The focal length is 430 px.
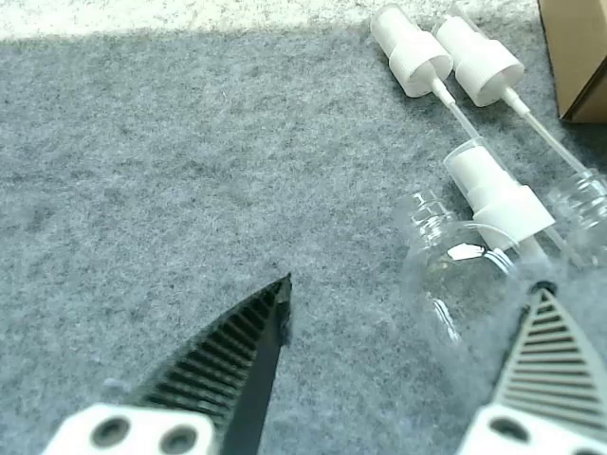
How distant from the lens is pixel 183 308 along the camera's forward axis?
0.637 ft

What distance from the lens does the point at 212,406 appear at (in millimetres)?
88

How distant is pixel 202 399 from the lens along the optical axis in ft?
0.293
